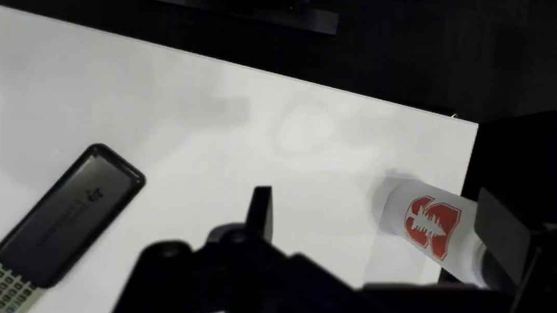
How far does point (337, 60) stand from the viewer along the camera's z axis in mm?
1277

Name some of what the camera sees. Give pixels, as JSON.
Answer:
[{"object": "lid", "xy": [495, 268]}]

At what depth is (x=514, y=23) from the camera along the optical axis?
4.406ft

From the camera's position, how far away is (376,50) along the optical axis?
1.288 metres

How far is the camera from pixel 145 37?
1.206m

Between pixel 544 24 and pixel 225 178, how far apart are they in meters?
1.438

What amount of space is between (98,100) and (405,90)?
1069 millimetres

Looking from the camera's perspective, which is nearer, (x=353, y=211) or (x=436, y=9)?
(x=353, y=211)

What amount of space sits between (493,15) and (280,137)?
1.198 meters

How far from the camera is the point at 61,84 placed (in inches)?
19.72

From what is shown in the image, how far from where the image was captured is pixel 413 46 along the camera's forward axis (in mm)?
1303

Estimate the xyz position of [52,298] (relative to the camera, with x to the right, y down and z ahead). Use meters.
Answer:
(-0.306, 0.193, 0.535)

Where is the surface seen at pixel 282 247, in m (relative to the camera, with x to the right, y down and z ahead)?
(0.007, 0.137, 0.570)

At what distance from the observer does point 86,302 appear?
0.542 m

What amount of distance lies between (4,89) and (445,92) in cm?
127.5

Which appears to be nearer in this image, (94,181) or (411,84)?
(94,181)

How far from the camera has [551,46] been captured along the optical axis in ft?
4.507

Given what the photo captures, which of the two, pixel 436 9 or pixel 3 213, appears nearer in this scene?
pixel 3 213
